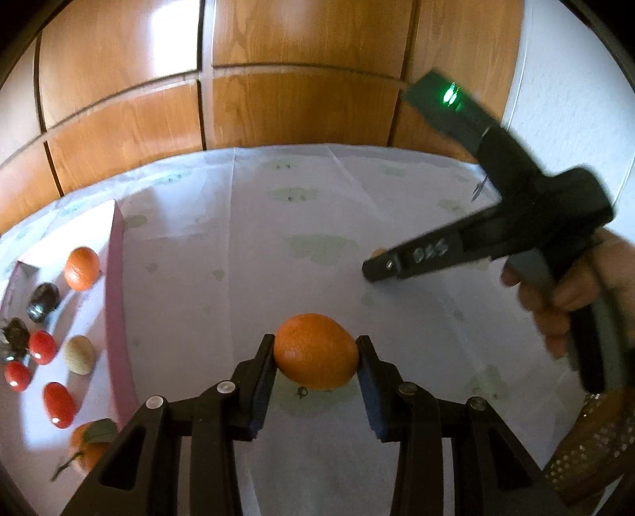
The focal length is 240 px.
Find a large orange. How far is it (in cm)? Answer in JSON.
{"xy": [316, 353], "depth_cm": 9.4}
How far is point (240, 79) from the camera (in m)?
0.298
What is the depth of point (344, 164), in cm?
35.7
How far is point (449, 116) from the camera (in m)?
0.082
